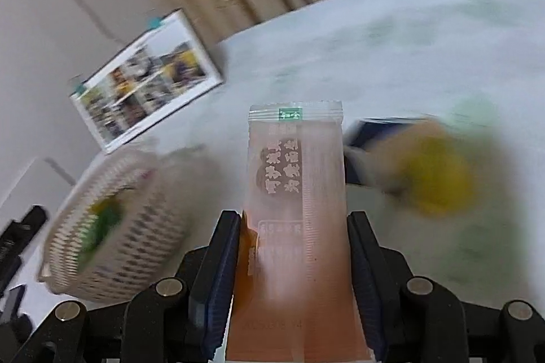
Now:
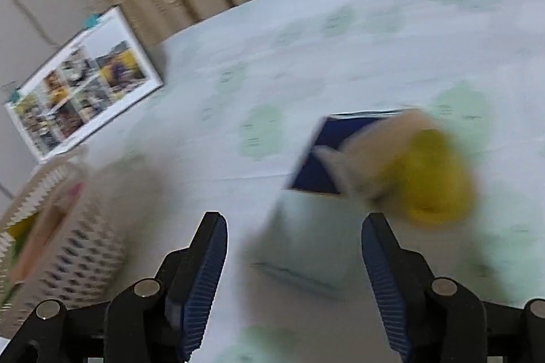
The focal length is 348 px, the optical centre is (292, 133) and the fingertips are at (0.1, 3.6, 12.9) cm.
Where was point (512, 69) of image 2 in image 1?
[525, 82]
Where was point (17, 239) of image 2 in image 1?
[97, 216]
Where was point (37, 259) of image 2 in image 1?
[108, 234]
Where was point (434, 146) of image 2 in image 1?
[442, 151]
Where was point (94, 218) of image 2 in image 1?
[160, 201]
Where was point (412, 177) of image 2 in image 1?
[423, 176]
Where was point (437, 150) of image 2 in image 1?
[445, 155]
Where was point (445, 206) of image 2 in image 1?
[451, 201]
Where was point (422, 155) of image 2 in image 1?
[431, 158]
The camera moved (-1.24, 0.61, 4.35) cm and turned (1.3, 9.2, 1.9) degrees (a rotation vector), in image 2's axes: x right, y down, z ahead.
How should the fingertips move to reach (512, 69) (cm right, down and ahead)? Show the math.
Same point in image 1: (525, 82)
Lens distortion: too large to triangulate
Estimated depth: about 20.0 cm
Right of the camera: about 15.1 cm
Down from the camera: about -4.4 cm
Offset = (right, down, depth) - fingertips = (15.1, -4.4, 20.0) - (0.1, 3.6, 12.9) = (15.0, -8.0, 7.1) cm
Between the fingers? no
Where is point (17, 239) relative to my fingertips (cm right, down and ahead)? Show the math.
Same point in image 1: (97, 216)
Lens distortion: too large to triangulate
Estimated depth: about 18.5 cm
Right of the camera: about -20.0 cm
Down from the camera: about 7.8 cm
Offset = (right, down, depth) - fingertips = (-20.0, 7.8, 18.5) - (0.1, 3.6, 12.9) = (-20.1, 4.2, 5.6) cm
Between the fingers? no
